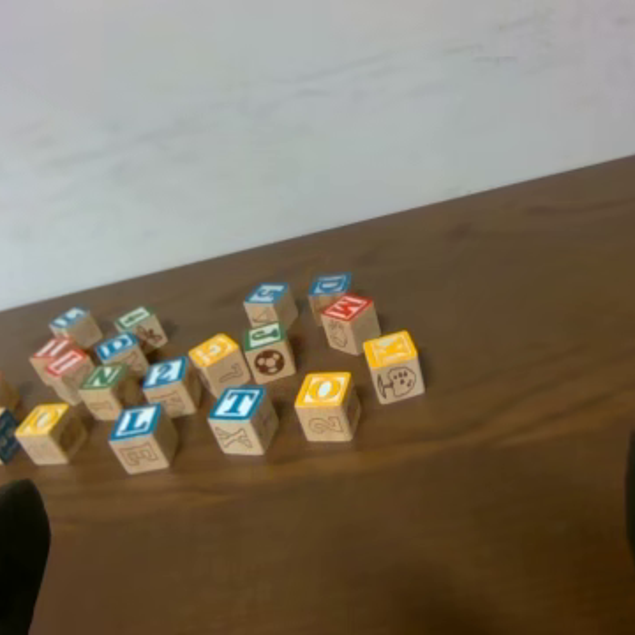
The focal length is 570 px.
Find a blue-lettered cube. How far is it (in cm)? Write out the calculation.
Pixel: (242, 417)
Endpoints: (209, 420), (277, 420)
Span in the image = 277 − 209 = 68 px
Physical span ≈ 4.3 cm
Distance from the camera = focal length × physical span ÷ span in the image = 570 × 4.3 ÷ 68 = 36.0 cm
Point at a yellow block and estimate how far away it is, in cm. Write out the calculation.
Pixel: (323, 390)
Endpoints: (302, 389), (348, 389)
Span in the image = 348 − 302 = 46 px
Physical span ≈ 2.9 cm
Distance from the camera = focal length × physical span ÷ span in the image = 570 × 2.9 ÷ 46 = 35.9 cm
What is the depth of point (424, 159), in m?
0.586
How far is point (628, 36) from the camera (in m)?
0.528
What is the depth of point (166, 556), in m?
0.308
